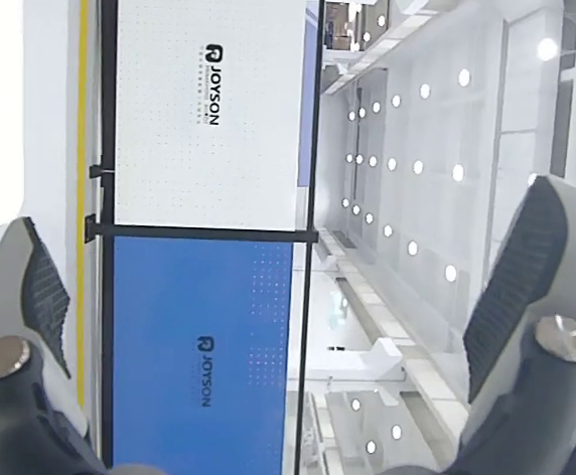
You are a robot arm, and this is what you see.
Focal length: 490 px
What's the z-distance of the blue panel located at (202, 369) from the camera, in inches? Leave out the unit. 99.5
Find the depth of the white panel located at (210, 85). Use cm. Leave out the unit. 230.2
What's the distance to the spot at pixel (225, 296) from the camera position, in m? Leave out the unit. 2.476
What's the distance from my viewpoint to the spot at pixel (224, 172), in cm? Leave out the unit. 238.4
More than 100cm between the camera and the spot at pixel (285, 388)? Yep
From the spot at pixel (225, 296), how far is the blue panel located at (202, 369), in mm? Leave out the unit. 374
